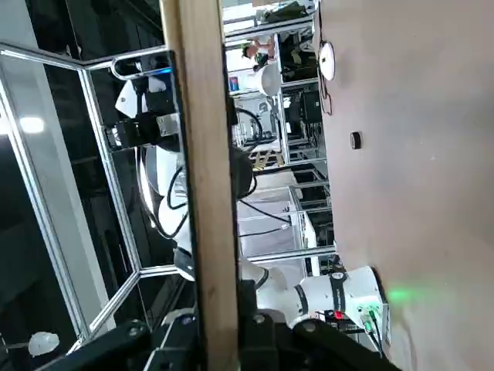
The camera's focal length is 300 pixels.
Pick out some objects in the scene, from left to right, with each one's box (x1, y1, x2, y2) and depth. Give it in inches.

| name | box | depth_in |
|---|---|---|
| white lamp shade | [255, 63, 282, 97] | 43.1 |
| white round device | [319, 43, 336, 80] | 44.6 |

